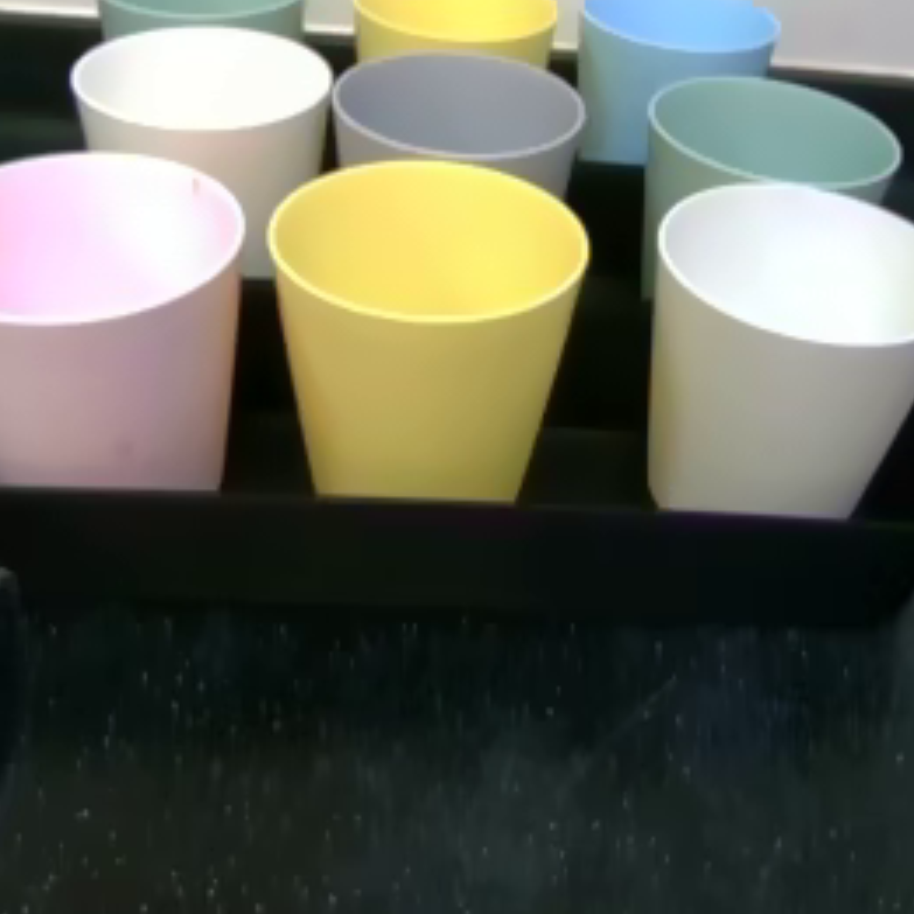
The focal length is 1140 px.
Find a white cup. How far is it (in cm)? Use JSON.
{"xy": [803, 288], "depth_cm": 31.0}
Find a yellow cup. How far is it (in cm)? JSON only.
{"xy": [432, 250], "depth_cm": 30.1}
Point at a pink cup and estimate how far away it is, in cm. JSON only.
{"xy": [75, 250], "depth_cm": 27.8}
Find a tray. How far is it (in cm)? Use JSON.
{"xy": [572, 551], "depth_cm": 26.5}
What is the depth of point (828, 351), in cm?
24.5
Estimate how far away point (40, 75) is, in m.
0.489
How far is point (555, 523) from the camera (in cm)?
25.9
